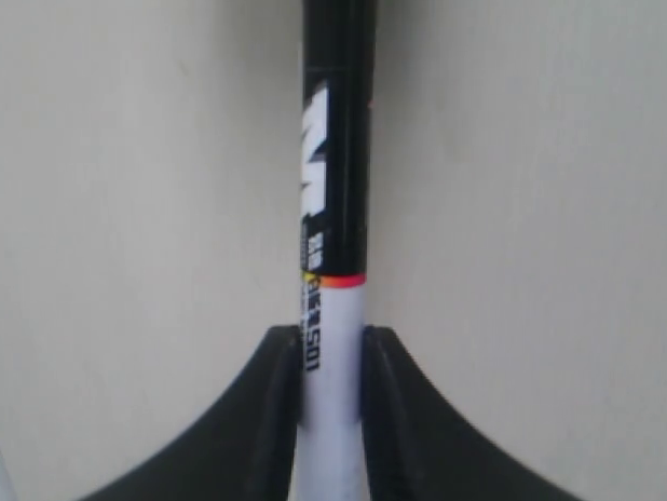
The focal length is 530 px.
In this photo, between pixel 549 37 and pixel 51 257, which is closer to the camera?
pixel 549 37

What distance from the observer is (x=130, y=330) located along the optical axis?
197 millimetres

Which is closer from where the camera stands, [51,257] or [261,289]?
[261,289]

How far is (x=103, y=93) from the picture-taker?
6.37 inches

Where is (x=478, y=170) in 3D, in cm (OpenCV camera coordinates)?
(3.5, -1.9, 12.8)

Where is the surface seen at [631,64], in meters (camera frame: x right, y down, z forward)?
(0.061, -0.038, 0.109)

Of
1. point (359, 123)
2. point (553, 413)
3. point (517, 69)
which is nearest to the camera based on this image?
point (359, 123)

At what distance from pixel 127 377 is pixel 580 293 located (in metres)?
0.163

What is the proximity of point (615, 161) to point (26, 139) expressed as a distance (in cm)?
17.9

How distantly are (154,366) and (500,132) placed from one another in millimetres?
147

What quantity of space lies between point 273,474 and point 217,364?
121 mm

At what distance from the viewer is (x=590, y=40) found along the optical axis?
0.360 feet

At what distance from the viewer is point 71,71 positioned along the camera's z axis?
16.3 centimetres

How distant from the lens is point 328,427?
0.353 feet

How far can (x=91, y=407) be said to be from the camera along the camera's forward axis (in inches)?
8.80

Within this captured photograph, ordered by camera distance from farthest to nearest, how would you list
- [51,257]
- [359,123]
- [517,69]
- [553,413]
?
[51,257] > [553,413] > [517,69] > [359,123]

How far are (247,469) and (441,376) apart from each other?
97mm

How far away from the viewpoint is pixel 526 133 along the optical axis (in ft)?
0.397

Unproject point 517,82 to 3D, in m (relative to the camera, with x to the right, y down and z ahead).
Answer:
(0.041, -0.037, 0.118)

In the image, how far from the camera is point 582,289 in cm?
13.0

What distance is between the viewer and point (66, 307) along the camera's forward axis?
20.6cm

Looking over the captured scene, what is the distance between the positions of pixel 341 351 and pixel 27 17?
0.145m

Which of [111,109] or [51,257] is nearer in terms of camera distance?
[111,109]
